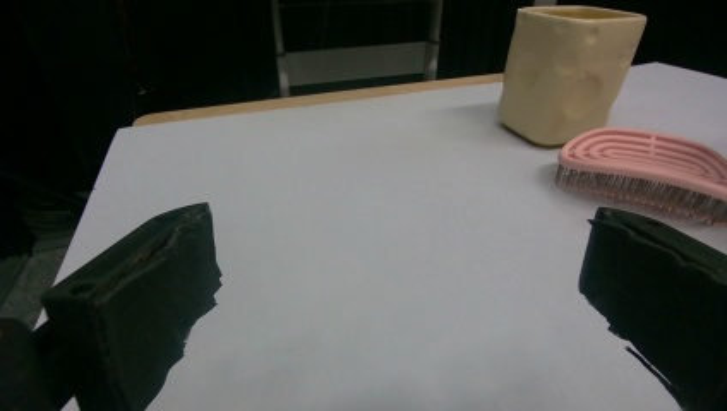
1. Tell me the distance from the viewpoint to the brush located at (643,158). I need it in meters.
0.274
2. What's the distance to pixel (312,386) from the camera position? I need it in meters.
0.160
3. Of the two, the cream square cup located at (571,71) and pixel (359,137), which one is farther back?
pixel (359,137)
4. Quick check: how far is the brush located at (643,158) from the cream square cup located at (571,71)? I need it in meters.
0.090
